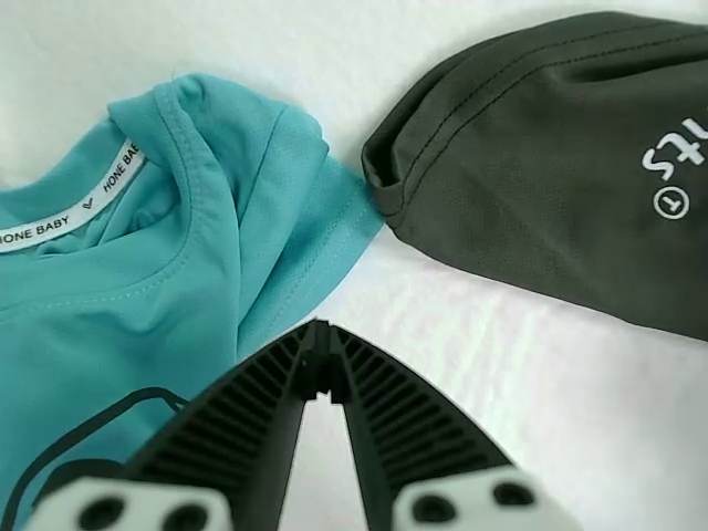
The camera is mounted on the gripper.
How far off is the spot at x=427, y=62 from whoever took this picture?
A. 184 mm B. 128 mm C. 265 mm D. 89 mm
A.
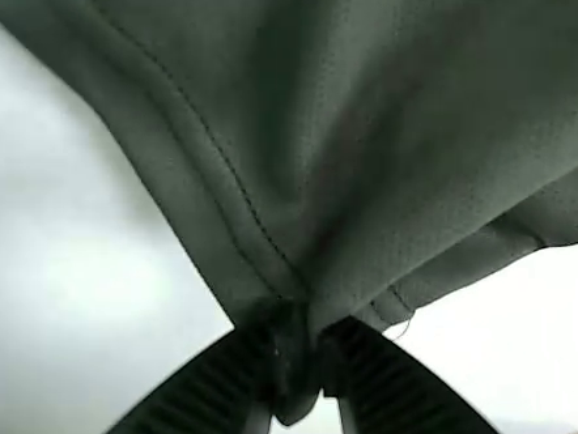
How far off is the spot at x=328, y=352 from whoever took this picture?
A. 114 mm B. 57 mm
A.
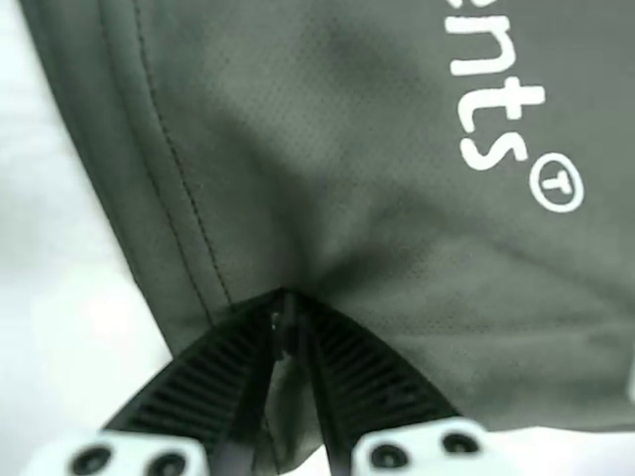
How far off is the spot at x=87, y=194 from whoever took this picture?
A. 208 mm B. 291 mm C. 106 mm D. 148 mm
C.
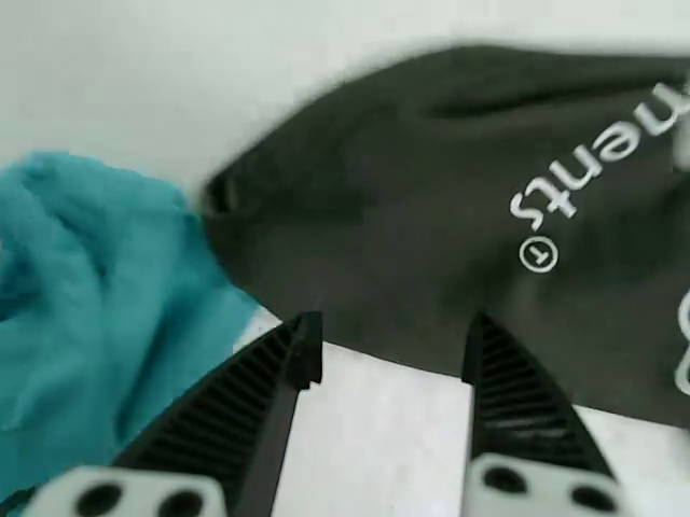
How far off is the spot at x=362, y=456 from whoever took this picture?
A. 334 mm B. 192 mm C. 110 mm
B.
